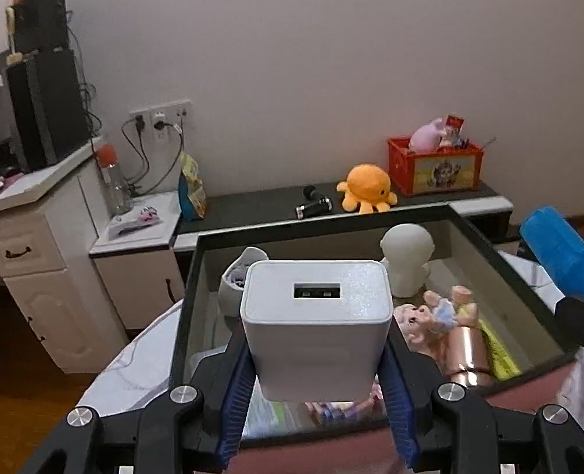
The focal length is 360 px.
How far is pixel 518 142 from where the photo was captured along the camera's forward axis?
1.365 m

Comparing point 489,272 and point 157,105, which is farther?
point 157,105

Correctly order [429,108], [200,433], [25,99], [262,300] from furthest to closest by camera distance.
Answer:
[429,108] → [25,99] → [262,300] → [200,433]

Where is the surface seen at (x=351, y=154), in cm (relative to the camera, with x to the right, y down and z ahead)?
(22.6, -31.9, 134.1)

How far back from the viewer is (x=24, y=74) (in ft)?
2.507

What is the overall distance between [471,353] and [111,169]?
1251mm

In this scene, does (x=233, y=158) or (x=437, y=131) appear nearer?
(x=437, y=131)

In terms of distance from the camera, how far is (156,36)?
105.4cm

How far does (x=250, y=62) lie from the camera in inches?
44.93

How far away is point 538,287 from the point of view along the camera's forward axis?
0.305 metres

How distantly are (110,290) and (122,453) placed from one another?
3.908 feet

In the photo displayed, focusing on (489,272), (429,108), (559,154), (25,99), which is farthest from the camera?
(559,154)

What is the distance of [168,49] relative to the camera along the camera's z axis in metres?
1.085

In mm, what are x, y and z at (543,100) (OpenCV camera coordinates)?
(1151, -632, 1269)

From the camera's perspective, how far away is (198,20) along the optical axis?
1.045 metres

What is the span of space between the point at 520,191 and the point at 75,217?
1.876 meters

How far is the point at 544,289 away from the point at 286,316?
34.1 cm

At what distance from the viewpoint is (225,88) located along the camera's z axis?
117.9 centimetres

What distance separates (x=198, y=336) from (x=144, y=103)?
1157mm

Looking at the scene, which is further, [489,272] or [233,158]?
[233,158]

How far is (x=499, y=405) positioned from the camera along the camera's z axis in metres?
0.182

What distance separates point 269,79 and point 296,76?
0.304 ft

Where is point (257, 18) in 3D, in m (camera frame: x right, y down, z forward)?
(-0.127, -0.747, 1.064)
